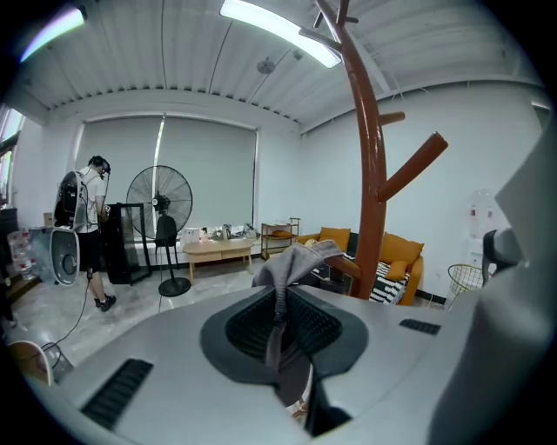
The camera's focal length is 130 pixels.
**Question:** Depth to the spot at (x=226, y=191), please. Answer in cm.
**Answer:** The spot at (x=226, y=191) has a depth from the camera of 223 cm.

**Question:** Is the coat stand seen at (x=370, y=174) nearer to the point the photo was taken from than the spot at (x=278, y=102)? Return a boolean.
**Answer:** true

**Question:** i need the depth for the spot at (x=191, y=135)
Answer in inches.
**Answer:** The camera sees the spot at (x=191, y=135) at a depth of 69 in.

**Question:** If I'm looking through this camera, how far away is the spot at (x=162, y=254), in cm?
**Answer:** Looking through the camera, the spot at (x=162, y=254) is about 159 cm away.

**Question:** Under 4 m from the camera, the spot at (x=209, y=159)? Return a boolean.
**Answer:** true

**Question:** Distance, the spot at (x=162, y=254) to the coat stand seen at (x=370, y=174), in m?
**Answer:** The vector from the spot at (x=162, y=254) to the coat stand seen at (x=370, y=174) has a length of 2.46 m.

